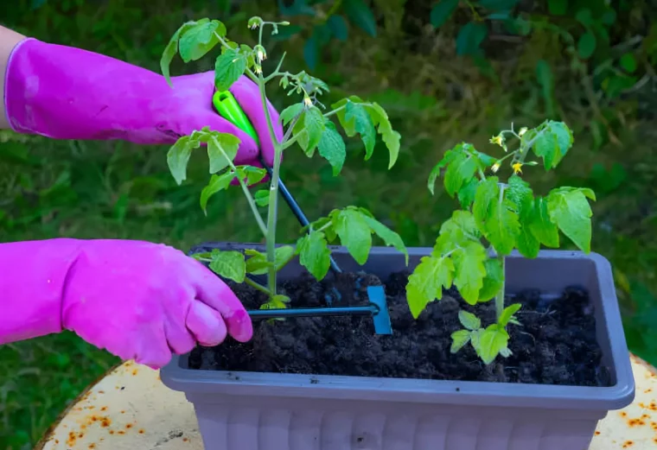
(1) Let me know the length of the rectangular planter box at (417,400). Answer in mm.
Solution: About 344 mm.
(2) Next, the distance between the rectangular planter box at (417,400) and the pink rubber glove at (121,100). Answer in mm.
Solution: It's about 403 mm.
